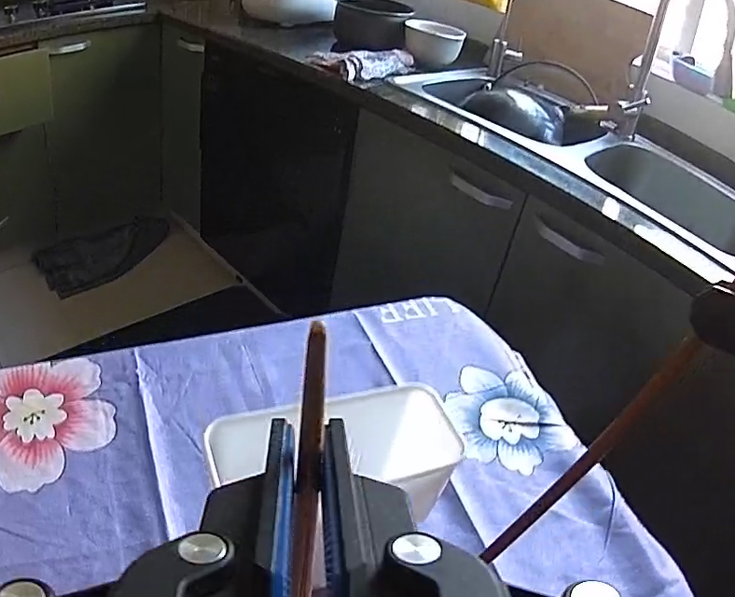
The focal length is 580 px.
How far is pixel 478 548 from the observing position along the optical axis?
43.7 centimetres

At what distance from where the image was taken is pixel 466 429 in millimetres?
543

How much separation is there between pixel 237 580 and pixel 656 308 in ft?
2.77

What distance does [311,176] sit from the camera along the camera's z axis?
1291 millimetres

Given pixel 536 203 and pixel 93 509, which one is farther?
pixel 536 203

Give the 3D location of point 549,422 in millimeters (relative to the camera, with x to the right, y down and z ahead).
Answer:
(190, 126, 562)

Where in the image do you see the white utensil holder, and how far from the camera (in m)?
(402, 433), 0.333 m

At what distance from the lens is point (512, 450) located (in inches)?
20.95

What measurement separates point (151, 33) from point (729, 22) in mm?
1537

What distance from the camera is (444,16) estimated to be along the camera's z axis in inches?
59.32

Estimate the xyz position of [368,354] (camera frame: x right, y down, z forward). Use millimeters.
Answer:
(2, 58, 602)

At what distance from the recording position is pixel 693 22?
109.8cm

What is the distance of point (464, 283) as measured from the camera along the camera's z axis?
1.07 m

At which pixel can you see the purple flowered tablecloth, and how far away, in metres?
(85, 508), 0.399 metres

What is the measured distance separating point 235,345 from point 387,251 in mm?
658

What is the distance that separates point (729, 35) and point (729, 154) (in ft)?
1.18

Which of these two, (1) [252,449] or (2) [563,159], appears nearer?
(1) [252,449]

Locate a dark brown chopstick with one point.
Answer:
[310, 395]

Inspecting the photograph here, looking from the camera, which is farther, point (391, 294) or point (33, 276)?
point (33, 276)

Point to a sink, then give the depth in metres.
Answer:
[672,190], 1.087 metres

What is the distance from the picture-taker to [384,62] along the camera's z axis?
1.16 meters
